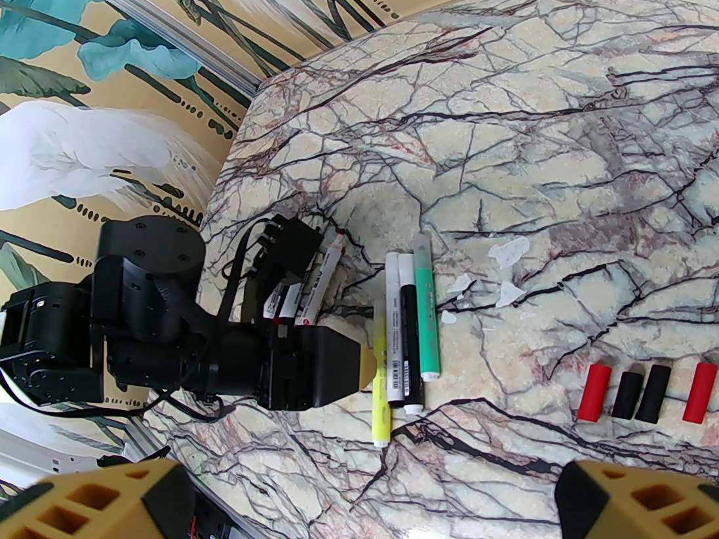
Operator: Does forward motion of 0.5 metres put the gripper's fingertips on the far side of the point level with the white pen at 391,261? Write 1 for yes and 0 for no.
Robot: 1
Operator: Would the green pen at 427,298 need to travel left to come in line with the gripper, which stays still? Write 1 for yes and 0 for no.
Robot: 1
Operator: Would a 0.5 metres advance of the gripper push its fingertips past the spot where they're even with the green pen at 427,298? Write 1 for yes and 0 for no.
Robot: 1
